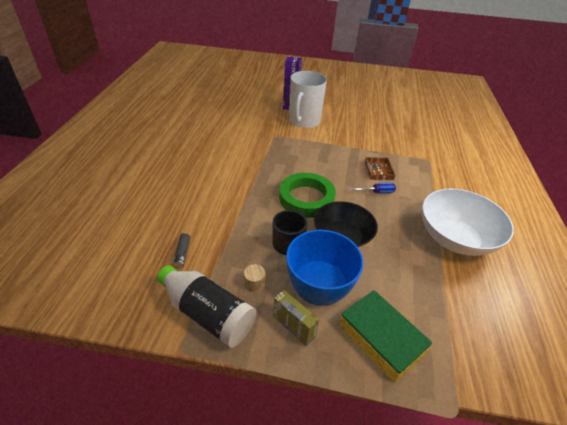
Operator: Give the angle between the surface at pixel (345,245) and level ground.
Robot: Roughly 84°.
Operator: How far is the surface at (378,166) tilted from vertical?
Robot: Roughly 89°.
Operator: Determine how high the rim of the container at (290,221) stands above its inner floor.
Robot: Roughly 2 inches.
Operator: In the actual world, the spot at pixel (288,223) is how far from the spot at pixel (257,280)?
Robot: Roughly 5 inches.
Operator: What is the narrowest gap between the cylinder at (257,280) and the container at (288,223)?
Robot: Roughly 2 inches.
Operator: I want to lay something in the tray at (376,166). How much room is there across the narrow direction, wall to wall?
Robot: Roughly 2 inches.
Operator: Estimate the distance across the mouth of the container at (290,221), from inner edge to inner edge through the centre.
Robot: Roughly 2 inches.
